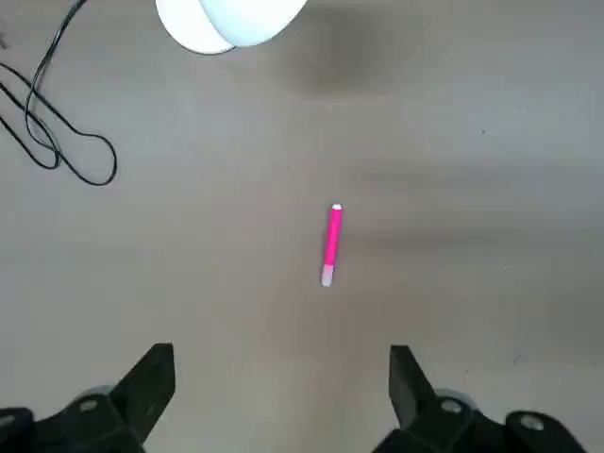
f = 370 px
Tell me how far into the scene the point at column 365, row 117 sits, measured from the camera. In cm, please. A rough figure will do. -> Close to 55 centimeters.
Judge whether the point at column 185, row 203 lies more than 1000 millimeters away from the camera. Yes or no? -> No.
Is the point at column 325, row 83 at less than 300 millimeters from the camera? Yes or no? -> No.
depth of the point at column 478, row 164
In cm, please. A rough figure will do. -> Approximately 56 centimeters.
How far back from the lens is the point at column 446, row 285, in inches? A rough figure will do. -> Its depth is about 24 inches.
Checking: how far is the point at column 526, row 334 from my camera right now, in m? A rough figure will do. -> It's roughly 0.63 meters from the lens.
